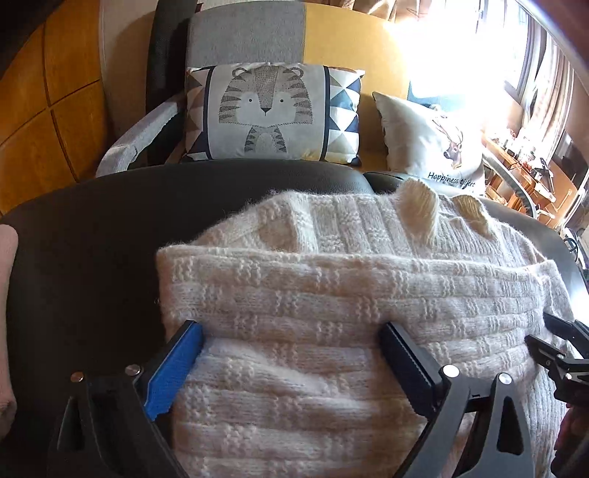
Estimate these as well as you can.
**What distance is the spot at pixel (340, 129) from the camera at (centimetres)?**
54.1 cm

**How far away does the spot at pixel (478, 310) sit from the point where this was shot (centimetres)?**
11.6 cm

**If you stretched a string from the spot at pixel (302, 369) straight to the spot at pixel (295, 281), how long would it be (centimetres)?**
4.6 cm

**Checking: how far is the spot at pixel (399, 191) from my camera right now (centimetres)?**
19.4 cm

